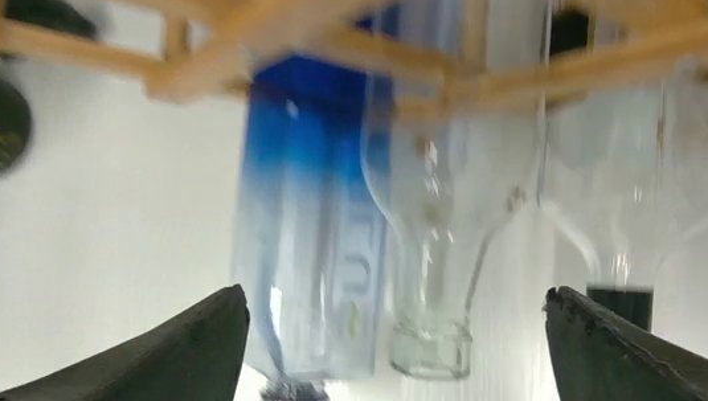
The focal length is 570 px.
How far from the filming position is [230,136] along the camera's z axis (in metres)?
0.386

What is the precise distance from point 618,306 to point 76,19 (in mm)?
379

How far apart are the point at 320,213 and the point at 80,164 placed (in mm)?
202

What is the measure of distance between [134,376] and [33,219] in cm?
37.6

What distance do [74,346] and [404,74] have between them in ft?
0.977

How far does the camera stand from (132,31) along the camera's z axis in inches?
16.22

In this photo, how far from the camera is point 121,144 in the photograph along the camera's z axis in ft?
1.329

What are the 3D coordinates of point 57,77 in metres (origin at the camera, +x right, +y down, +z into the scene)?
(-0.206, -0.085, 0.422)

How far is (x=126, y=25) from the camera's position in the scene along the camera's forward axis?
413mm

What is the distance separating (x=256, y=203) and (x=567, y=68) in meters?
0.169

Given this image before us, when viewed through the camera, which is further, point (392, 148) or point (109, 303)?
point (109, 303)

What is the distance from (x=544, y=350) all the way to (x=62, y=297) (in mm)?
321

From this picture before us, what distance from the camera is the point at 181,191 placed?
391 millimetres

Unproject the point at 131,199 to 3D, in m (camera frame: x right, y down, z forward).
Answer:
(-0.149, 0.000, 0.399)

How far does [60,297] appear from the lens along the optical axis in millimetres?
405

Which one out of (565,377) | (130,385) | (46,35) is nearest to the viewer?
(130,385)

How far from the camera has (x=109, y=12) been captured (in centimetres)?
41.7

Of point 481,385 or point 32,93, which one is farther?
point 32,93

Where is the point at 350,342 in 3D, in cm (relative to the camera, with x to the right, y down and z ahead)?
(-0.1, 7.1, 28.4)

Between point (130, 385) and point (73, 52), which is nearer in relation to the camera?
point (130, 385)

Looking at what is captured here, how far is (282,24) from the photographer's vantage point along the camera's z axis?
0.633 ft

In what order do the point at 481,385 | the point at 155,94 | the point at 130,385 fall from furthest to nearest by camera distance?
the point at 481,385 → the point at 155,94 → the point at 130,385

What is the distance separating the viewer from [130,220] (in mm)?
398
